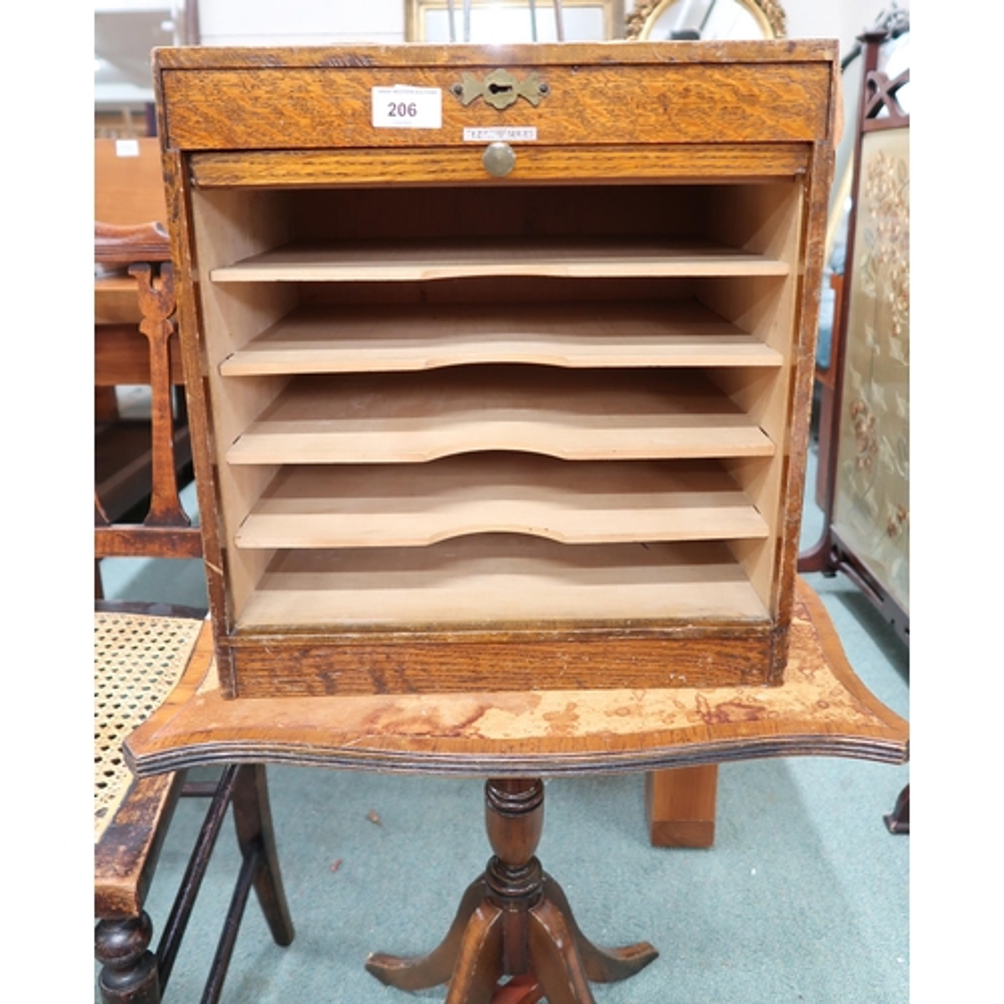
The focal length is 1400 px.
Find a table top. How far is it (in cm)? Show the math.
Position in the image: (537, 725)
Endpoints: (127, 743), (892, 713)
Span in the image = sqrt((892 - 127)**2 + (743 - 713)**2) = 766 px
Actual span ~ 46.6 cm
Depth = focal length * actual span / span in the image = 1400 * 46.6 / 766 = 85.2 cm
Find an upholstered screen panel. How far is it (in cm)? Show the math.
Position in the image: (878, 370)
Endpoints: (882, 133), (890, 595)
Span in the image = sqrt((890 - 882)**2 + (595 - 133)**2) = 462 px
Actual span ~ 54.6 cm
Depth = focal length * actual span / span in the image = 1400 * 54.6 / 462 = 165.5 cm
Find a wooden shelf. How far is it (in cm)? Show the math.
Position in the image: (494, 262)
Endpoints: (209, 274), (784, 262)
Span in the image = sqrt((784 - 209)**2 + (274 - 262)**2) = 575 px
Actual span ~ 34.9 cm
Depth = focal length * actual span / span in the image = 1400 * 34.9 / 575 = 85.0 cm
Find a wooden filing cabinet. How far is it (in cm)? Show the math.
Position in the image: (498, 354)
Endpoints: (456, 685), (535, 47)
Span in the image = sqrt((535 - 456)**2 + (685 - 47)**2) = 643 px
Actual span ~ 40.6 cm
Depth = focal length * actual span / span in the image = 1400 * 40.6 / 643 = 88.4 cm
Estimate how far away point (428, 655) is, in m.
0.88
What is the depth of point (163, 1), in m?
2.18
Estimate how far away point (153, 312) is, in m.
1.17
